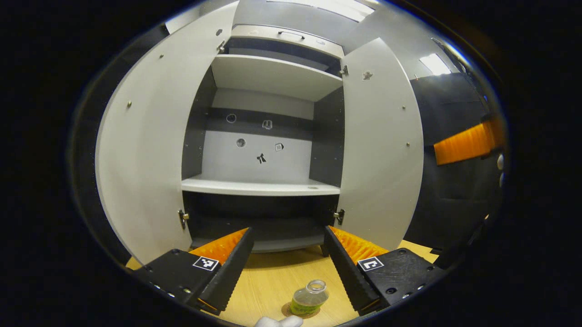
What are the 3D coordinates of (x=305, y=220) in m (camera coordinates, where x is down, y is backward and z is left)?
(0.271, -0.608, -0.049)

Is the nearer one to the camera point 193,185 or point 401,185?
point 401,185

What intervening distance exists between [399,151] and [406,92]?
0.163 m

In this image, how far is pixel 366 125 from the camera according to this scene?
1.174 feet

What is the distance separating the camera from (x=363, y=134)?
1.217ft

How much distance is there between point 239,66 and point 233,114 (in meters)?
0.239

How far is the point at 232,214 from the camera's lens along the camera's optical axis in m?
0.567

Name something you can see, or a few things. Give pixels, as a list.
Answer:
- bottle (309, 297)
- round coaster (287, 309)
- wooden worktop (268, 281)

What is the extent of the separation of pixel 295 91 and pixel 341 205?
0.549 m

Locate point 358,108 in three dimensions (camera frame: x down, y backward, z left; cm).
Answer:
(-19.7, -38.4, -19.3)

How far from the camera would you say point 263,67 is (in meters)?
0.380

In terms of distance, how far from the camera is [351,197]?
1.302ft

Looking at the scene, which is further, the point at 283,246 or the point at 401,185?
the point at 283,246

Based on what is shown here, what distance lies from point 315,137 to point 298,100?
0.729ft

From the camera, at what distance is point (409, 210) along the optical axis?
22.1 centimetres

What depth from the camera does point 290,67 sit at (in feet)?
1.244

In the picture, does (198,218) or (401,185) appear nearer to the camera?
(401,185)

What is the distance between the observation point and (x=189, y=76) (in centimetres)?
19.3
